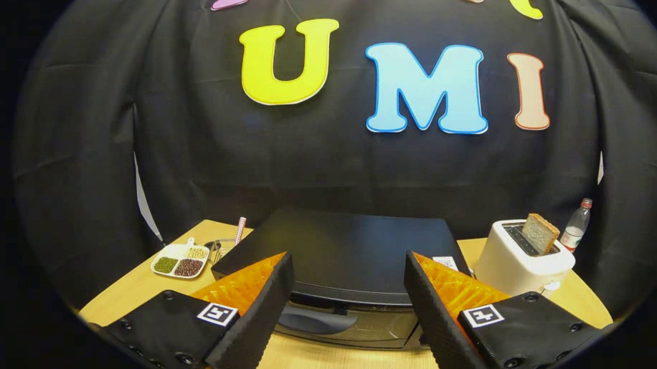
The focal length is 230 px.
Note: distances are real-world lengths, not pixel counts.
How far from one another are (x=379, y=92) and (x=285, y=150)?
318 millimetres

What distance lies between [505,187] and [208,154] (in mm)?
945

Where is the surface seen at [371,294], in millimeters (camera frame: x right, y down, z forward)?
(41, 136, 216)

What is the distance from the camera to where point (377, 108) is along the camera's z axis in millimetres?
567

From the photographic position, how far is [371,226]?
1.203 feet

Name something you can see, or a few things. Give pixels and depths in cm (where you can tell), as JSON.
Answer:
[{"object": "checked stick", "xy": [240, 228]}, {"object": "white divided dish", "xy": [180, 261], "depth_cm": 45.2}, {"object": "white pop-up toaster", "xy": [521, 261], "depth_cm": 24.1}, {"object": "red cap", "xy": [587, 203]}]

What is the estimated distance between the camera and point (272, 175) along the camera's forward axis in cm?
65.7

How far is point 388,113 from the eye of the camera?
56.6 cm

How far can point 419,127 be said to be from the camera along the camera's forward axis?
0.559m

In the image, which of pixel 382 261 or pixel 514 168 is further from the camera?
pixel 514 168

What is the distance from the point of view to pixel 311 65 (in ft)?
1.845

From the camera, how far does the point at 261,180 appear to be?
66.6 centimetres

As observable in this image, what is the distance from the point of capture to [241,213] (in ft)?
2.323

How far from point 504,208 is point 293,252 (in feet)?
2.163

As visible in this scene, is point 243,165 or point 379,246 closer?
point 379,246

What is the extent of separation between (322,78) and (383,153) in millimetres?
291

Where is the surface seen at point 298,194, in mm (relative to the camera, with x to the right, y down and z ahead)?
(-88, 34, 661)
